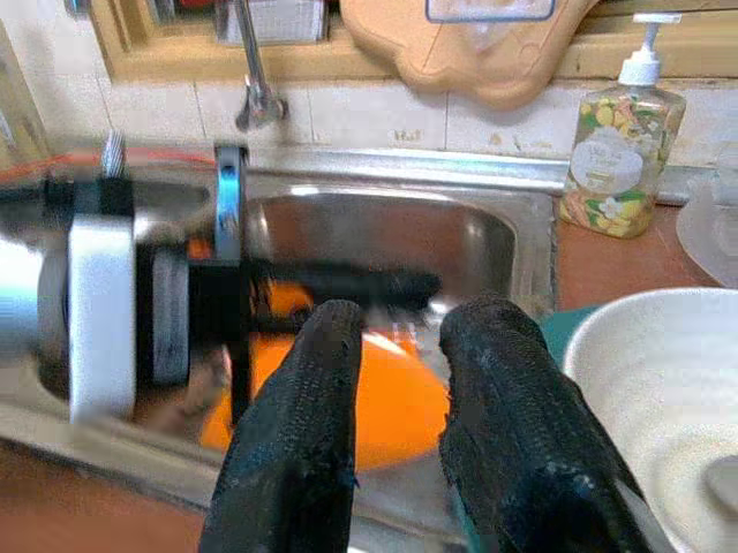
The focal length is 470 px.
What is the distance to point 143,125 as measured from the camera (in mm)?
762

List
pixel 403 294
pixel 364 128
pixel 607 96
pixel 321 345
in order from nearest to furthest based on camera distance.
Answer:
pixel 321 345 → pixel 403 294 → pixel 607 96 → pixel 364 128

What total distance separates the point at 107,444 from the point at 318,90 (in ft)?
1.69

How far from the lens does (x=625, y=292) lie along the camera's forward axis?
363mm

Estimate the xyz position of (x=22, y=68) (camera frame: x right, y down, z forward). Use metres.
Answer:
(-0.586, -0.347, 0.793)

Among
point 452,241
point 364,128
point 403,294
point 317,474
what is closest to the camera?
point 317,474

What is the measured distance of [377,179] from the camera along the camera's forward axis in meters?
0.61

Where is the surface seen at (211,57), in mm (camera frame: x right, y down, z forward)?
(-223, -308, 664)

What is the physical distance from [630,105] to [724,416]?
0.28 m

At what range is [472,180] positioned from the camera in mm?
565

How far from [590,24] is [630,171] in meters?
0.21

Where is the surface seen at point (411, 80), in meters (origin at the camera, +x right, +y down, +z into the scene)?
(0.053, -0.235, 0.568)

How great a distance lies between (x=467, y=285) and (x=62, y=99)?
756 millimetres

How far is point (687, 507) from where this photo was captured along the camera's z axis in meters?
0.20

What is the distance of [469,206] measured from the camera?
51.1cm

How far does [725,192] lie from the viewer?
0.46m

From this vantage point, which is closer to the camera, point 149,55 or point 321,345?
point 321,345

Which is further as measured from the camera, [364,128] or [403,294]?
[364,128]

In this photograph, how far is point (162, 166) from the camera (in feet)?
2.35

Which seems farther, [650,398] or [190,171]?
[190,171]

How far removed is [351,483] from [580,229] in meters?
0.45

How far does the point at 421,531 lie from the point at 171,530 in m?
0.12

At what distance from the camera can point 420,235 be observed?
1.835ft
